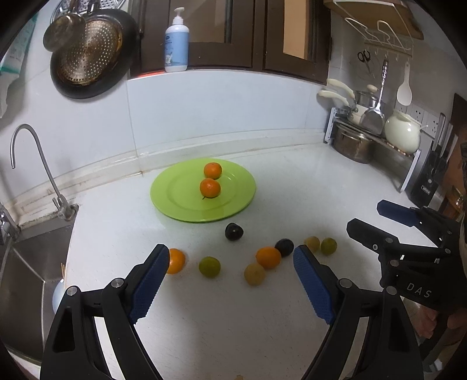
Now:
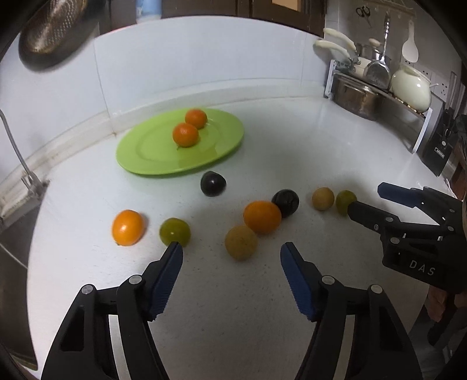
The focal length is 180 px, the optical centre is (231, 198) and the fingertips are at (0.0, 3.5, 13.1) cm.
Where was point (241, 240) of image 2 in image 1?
[255, 272]
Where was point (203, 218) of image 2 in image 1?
[227, 257]
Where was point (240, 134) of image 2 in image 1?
[253, 190]
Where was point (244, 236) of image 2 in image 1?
[257, 270]
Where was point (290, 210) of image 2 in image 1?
[287, 253]
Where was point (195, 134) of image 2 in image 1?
[218, 188]
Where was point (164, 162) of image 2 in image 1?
[192, 210]
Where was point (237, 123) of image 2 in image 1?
[250, 178]
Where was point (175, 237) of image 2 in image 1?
[211, 270]
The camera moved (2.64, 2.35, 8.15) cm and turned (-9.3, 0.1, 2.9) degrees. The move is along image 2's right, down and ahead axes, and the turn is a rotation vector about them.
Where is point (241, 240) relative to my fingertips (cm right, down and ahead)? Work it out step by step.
In image 1: (255, 272)
Lens distortion: too large to triangulate
Estimated depth ≈ 14.2 cm
Right of the camera = (x - centre x) * depth / focal length = (241 - 231) * 14.2 / 180 = 0.8 cm
Down from the camera = (y - centre y) * depth / focal length = (240 - 198) * 14.2 / 180 = 3.3 cm
From the fingertips = (right, down, depth) - fingertips = (0.8, 3.3, 14.2) - (0.0, 3.5, 13.1) = (0.8, -0.2, 1.1) cm
Would the fingertips close on that exact spot? maybe
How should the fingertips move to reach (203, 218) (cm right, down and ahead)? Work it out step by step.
In image 1: (227, 257)
Lens distortion: small
Corrected for the turn = (227, 257) rotated by (9.3, -0.1, -2.9) degrees = (229, 226)
Disparity in x = 229 - 203 = 26 px
Pixels from centre = 229 - 231 = -2 px
Depth = (focal length * move right - pixels from centre * move ahead) / disparity = (180 * 2.64 - (-2) * 8.15) / 26 = (475.2 - (-16.3)) / 26 = 491.5 / 26 = 18.9 cm
Right of the camera = (x - centre x) * depth / focal length = (203 - 231) * 18.9 / 180 = -2.9 cm
Down from the camera = (y - centre y) * depth / focal length = (218 - 198) * 18.9 / 180 = 2.1 cm
From the fingertips = (right, down, depth) - fingertips = (-2.9, 2.1, 18.9) - (0.0, 3.5, 13.1) = (-2.9, -1.4, 5.8) cm
Would the fingertips close on that exact spot? no
